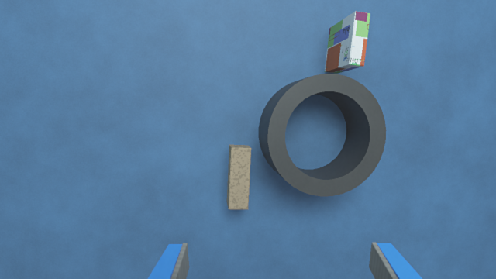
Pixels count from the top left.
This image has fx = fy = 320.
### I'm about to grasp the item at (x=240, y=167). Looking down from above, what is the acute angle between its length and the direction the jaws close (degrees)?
86 deg

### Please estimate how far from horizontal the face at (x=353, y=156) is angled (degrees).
90 deg

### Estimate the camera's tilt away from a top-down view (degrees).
9 deg

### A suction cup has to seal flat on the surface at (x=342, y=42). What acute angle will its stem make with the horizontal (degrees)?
0 deg

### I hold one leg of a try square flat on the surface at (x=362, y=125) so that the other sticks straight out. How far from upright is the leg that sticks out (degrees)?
90 deg

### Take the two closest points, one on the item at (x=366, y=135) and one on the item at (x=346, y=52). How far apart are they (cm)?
0.8 centimeters

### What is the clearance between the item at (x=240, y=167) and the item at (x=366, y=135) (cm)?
1.2 centimeters

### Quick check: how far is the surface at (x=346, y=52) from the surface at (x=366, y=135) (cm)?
7.5 centimeters

